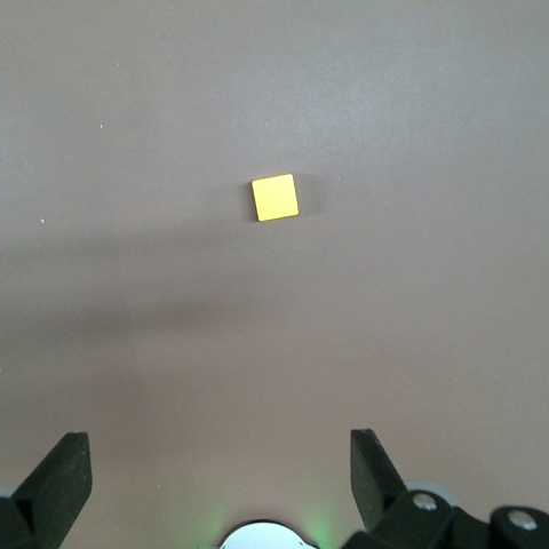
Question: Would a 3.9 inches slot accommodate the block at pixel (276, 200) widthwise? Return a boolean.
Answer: true

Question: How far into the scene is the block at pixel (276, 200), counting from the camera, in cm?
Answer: 55.5 centimetres

